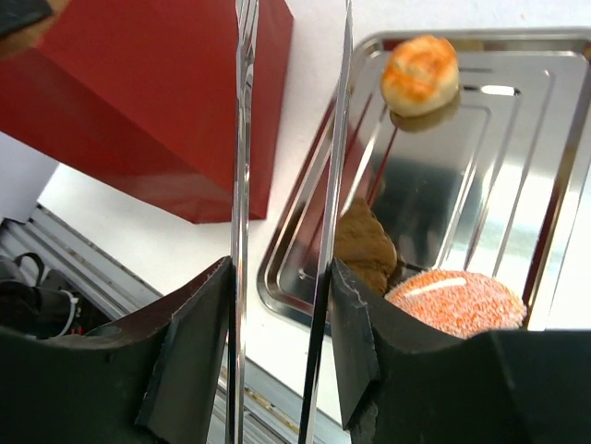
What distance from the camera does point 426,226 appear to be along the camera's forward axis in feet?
1.133

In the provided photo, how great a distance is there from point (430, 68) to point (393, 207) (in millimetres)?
138

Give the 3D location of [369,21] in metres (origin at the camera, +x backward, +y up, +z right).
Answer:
(-0.462, 0.265, 0.095)

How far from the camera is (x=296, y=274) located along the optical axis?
15.29 inches

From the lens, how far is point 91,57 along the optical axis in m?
0.233

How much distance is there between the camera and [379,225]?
0.344 metres

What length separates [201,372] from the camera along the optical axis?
100mm

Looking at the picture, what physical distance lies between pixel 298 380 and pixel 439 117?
0.303m

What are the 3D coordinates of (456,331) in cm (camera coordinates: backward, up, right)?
(-25.9, -7.5, 11.6)

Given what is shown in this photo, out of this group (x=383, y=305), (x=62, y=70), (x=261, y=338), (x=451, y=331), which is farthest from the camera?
(x=261, y=338)

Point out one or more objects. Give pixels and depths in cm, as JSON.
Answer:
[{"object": "tray", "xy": [444, 200], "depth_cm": 34.6}]

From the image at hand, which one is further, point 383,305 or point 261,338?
point 261,338

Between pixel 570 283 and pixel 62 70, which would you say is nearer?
pixel 62 70

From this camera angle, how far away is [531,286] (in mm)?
290

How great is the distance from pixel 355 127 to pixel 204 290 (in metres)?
0.352

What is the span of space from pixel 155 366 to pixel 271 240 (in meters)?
0.343

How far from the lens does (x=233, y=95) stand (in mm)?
352

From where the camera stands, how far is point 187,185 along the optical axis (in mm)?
361
